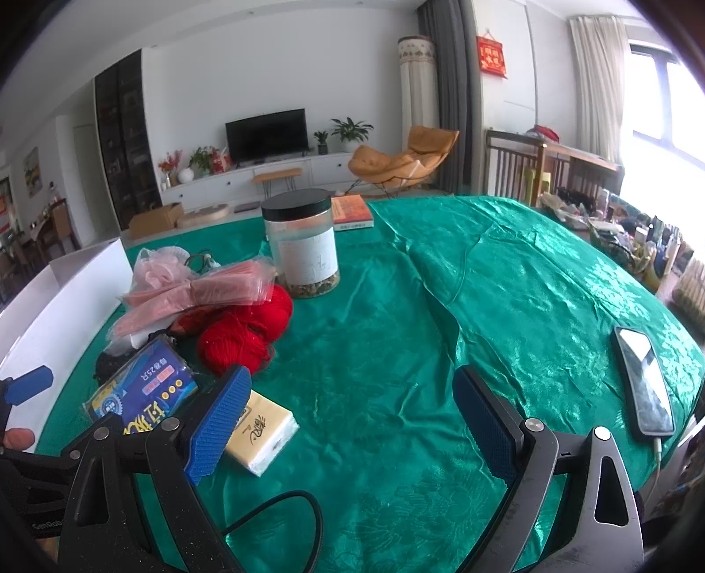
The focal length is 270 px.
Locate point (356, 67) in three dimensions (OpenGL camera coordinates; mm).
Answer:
(51, 2099, -1985)

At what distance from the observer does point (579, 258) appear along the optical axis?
1.350 feet

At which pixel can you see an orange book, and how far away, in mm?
(352,211), 570 mm

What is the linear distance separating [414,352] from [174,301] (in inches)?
10.38

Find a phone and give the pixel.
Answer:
(644, 388)

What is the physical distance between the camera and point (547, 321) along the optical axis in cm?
28.6

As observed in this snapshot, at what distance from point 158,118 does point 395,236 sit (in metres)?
2.833

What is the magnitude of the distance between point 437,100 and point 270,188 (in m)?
1.819

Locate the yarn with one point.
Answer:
[246,335]

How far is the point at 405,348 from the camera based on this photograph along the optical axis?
27.5cm

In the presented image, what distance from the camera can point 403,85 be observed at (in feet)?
6.792

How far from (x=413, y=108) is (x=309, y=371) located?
8.726 feet

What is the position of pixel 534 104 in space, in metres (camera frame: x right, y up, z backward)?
(1.566, 1.572, -1.551)

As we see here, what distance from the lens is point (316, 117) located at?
222.5cm

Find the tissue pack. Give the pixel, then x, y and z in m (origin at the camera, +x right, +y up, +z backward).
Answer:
(263, 432), at (-0.066, -0.108, -0.174)

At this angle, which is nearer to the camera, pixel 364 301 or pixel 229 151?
pixel 364 301

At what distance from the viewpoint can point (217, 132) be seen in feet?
6.828

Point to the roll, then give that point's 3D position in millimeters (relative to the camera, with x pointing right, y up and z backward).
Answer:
(140, 388), at (-193, -91, -179)

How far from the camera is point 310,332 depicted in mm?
304

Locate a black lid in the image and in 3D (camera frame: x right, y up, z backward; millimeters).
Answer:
(297, 206), at (-64, 94, -306)

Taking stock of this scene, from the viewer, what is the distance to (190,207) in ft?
7.725

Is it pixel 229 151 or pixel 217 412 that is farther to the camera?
pixel 229 151

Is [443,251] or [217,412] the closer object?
[217,412]
